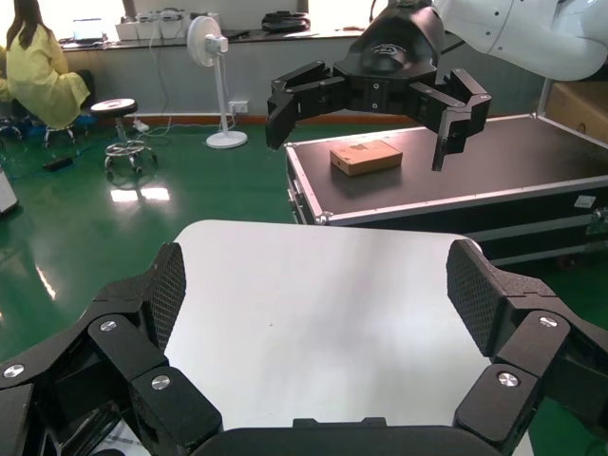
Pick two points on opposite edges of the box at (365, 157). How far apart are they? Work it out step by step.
Real size ≈ 27.9 cm
Edge pixels: (333, 163), (400, 152)
Size in pixels = sqrt((400 - 333)^2 + (163 - 152)^2) = 68 px
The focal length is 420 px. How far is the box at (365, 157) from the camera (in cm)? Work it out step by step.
Depth = focal length * real size / size in pixels = 420 * 27.9 / 68 = 172.3 cm
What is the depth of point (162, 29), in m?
3.406
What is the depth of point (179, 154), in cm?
329.5
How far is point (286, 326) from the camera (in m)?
0.630
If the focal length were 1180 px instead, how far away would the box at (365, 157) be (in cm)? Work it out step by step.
Depth = focal length * real size / size in pixels = 1180 * 27.9 / 68 = 484.1 cm
